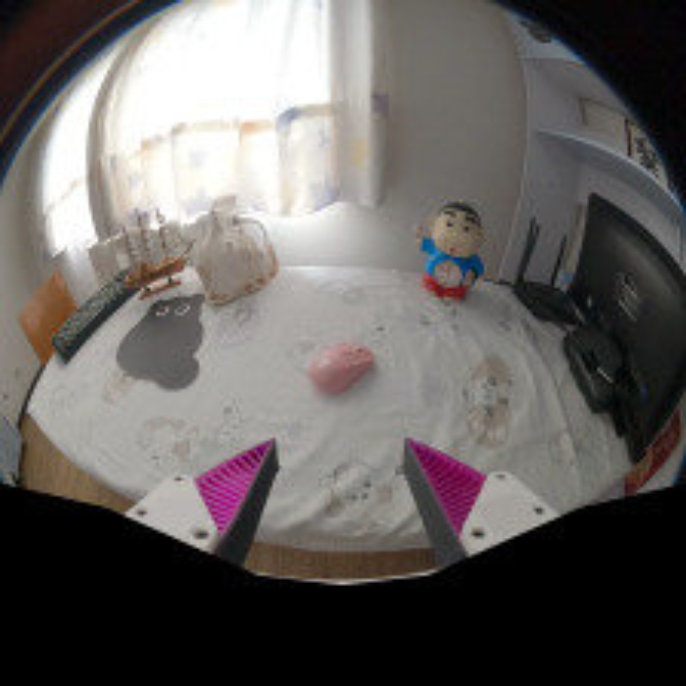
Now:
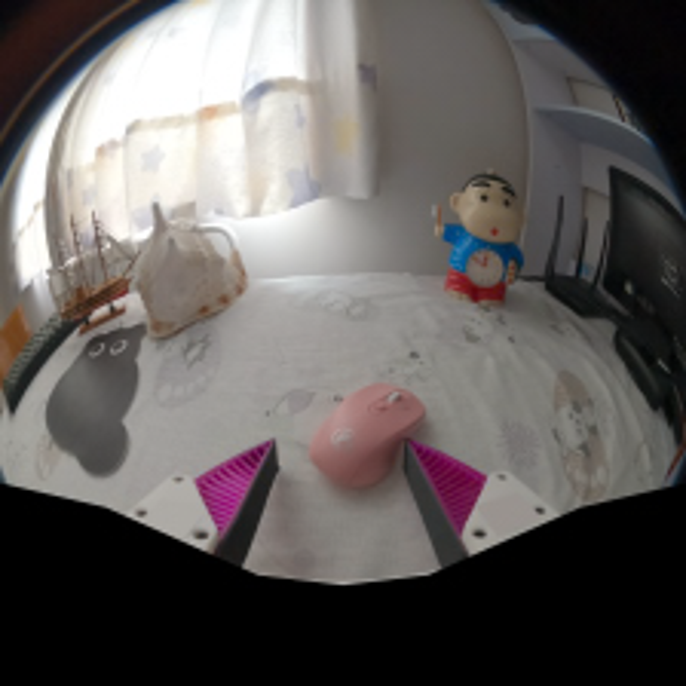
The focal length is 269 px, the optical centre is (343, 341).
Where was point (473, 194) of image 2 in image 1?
[442, 220]
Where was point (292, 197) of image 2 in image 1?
[315, 204]
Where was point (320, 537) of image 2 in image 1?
[306, 414]
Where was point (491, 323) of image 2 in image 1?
[445, 314]
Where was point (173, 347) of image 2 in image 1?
[227, 311]
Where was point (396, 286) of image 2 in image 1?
[384, 280]
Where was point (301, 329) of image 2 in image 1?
[313, 306]
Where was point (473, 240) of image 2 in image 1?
[440, 253]
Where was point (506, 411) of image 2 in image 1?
[430, 370]
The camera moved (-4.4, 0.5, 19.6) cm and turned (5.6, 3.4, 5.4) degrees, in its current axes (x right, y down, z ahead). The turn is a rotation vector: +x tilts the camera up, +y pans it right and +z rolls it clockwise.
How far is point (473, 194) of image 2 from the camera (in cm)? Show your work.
Same point in image 1: (442, 220)
Lens distortion: too large to triangulate
Depth by eye ≈ 32.7 cm
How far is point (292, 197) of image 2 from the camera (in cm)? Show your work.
Same point in image 1: (315, 204)
Lens distortion: too large to triangulate
Depth by eye ≈ 50.6 cm
